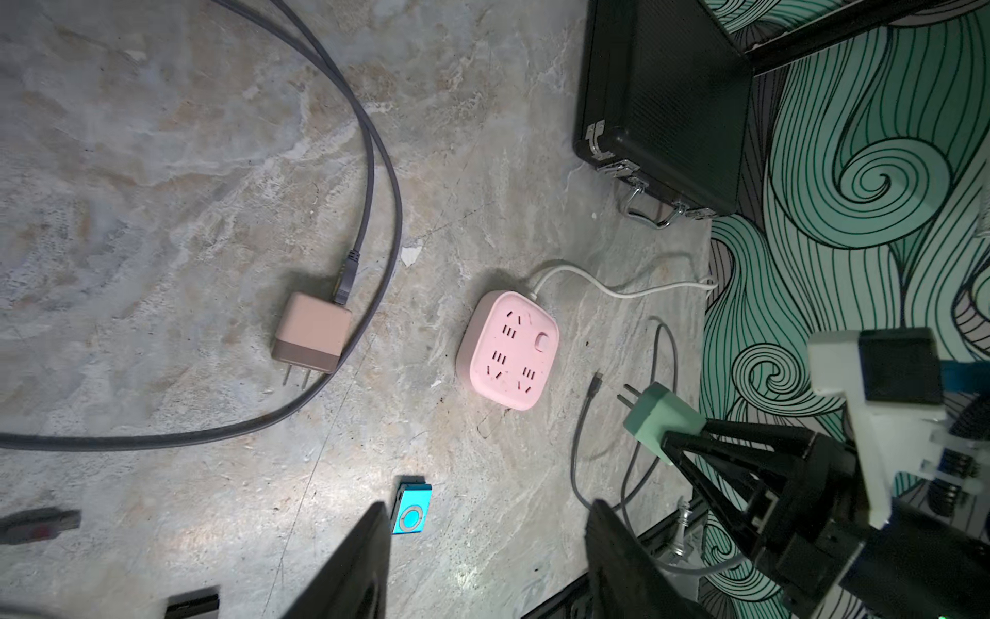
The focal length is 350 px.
[INFO] the mint-green two-prong wall adapter L-R distance from jaws (m; use signs: + is left): -0.133
[INFO] the pink power strip left or right of hand: right
[INFO] forward end effector travel left to the mint-green two-prong wall adapter (m): 0.143
[INFO] end effector advance needed to reach the pink power strip (m): 0.217
